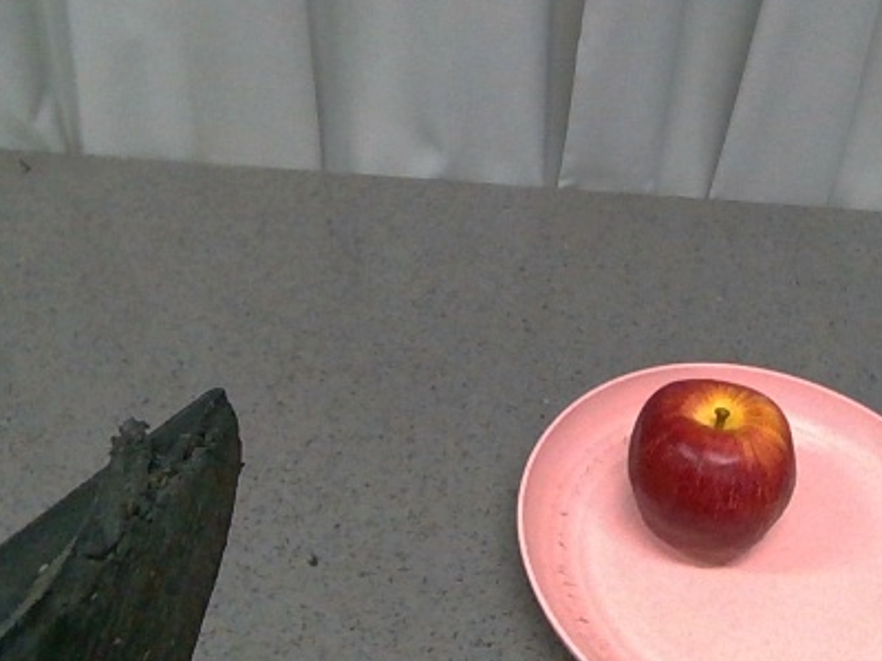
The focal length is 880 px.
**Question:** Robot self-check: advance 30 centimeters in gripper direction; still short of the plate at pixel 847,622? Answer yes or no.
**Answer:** No.

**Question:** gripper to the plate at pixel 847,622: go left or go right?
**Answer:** right

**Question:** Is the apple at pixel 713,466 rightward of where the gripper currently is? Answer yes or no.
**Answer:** Yes.

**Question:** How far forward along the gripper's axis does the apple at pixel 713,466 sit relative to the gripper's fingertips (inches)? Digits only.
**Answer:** 8.4

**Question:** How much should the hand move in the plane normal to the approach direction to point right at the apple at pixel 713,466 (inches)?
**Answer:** 3.0 right and 8.1 down

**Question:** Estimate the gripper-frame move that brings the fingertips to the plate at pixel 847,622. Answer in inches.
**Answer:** 5.5 right, 10.8 down and 7.3 forward

